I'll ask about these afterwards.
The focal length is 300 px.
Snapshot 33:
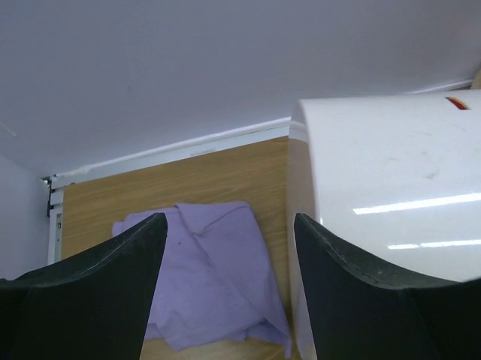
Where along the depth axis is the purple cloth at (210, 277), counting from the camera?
Roughly 0.363m from the viewpoint.

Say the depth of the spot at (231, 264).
0.367m or so.

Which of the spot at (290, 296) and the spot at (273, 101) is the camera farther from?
That would be the spot at (273, 101).

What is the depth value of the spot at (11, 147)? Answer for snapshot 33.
I'd say 0.422m.

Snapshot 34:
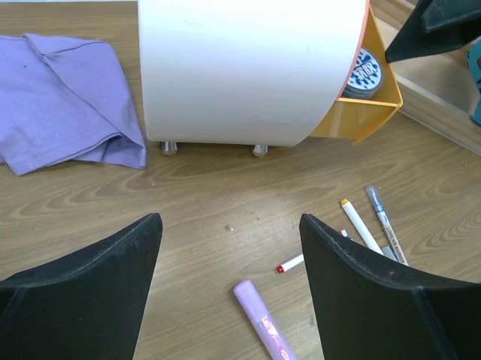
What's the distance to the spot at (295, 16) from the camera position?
Depth: 0.210m.

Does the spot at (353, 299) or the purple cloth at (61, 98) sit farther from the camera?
It's the purple cloth at (61, 98).

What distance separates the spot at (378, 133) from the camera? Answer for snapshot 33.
Its depth is about 0.194m.

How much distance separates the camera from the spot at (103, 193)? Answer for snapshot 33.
Estimated at 0.462m.

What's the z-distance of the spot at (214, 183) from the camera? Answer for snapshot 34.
I'd say 0.393m.

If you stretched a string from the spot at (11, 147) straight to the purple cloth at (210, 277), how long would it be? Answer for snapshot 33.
Roughly 0.346m.

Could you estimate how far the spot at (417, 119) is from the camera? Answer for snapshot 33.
About 0.198m from the camera.

